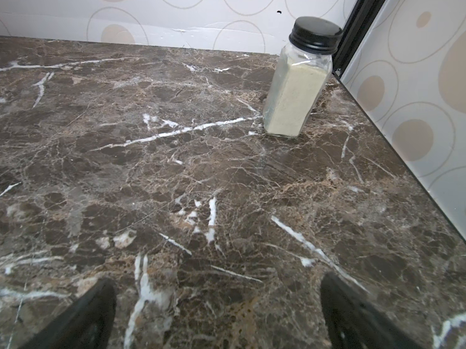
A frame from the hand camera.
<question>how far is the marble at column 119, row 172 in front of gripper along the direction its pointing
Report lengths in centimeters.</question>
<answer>The marble at column 119, row 172: 11.2 centimeters.</answer>
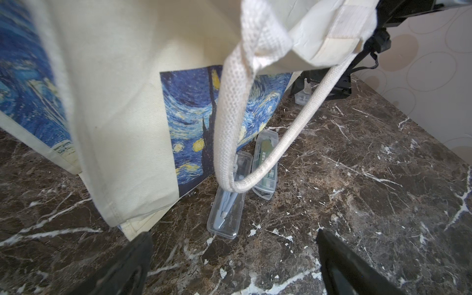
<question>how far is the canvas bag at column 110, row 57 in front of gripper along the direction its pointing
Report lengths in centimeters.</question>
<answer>The canvas bag at column 110, row 57: 2.5 centimeters.</answer>
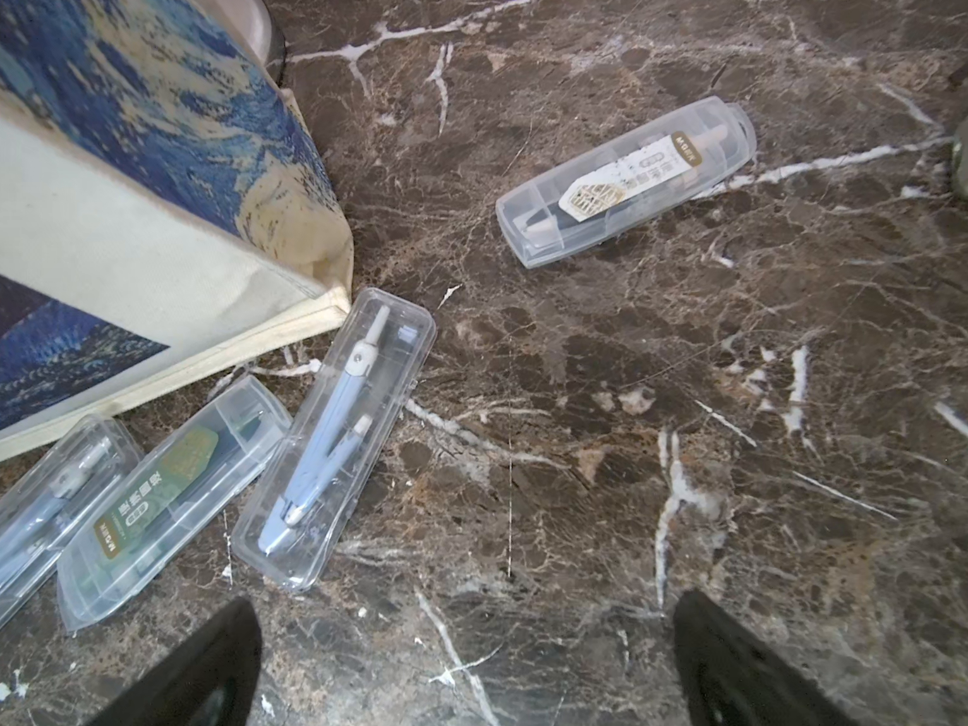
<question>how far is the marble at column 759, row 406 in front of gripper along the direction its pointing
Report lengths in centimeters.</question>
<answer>The marble at column 759, row 406: 10.7 centimeters.</answer>
